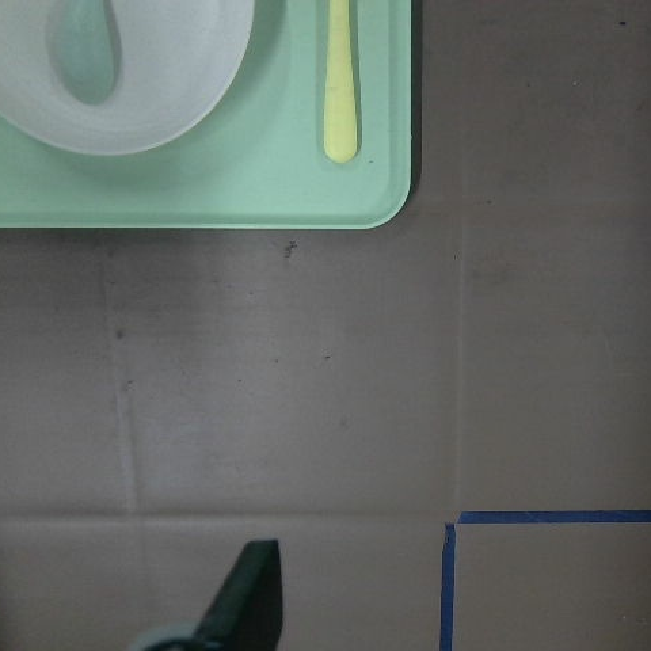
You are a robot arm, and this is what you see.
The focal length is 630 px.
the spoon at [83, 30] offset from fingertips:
23 cm left, 22 cm up, 27 cm forward
